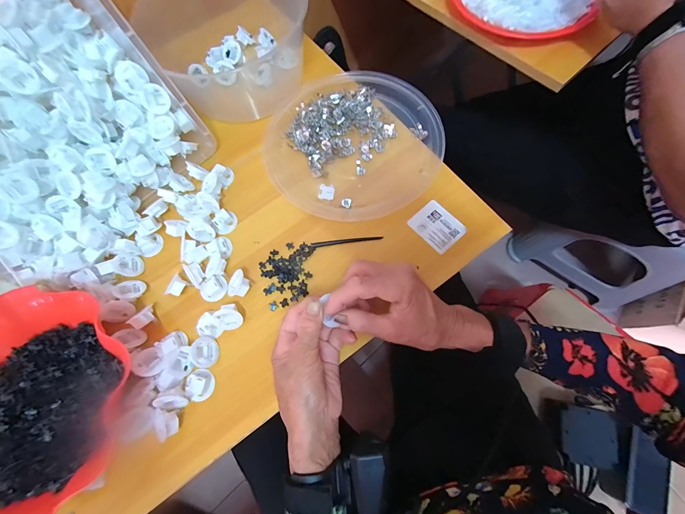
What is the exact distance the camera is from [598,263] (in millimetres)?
755

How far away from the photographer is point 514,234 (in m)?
0.786

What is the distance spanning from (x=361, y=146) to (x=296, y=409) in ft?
1.053

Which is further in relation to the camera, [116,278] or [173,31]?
[173,31]

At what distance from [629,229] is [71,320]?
2.556 ft

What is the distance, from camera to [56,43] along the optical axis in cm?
30.7

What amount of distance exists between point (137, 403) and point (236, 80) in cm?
43.7

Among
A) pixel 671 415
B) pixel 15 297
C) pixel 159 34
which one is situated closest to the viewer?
pixel 671 415

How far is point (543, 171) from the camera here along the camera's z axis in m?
0.514

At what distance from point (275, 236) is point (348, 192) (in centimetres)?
11.0

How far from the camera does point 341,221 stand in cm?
36.3

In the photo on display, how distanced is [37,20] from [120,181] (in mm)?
163

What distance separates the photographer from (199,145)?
1.311 feet

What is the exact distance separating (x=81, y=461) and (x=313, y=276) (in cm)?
29.2

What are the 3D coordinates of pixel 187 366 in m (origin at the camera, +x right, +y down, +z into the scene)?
(-0.172, 0.121, 0.322)

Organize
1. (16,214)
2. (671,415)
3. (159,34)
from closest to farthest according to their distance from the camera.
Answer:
(671,415) → (16,214) → (159,34)

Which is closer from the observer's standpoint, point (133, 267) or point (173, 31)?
point (133, 267)

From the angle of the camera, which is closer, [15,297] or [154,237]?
[15,297]

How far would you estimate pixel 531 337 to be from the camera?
0.881 ft

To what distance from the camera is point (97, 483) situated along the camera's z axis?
0.291 m

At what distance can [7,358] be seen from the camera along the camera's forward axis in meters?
0.311

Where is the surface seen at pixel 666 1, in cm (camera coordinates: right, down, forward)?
(34.6, -27.3, 31.1)

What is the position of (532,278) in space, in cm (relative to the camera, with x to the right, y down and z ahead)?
(50.6, 5.8, 77.4)
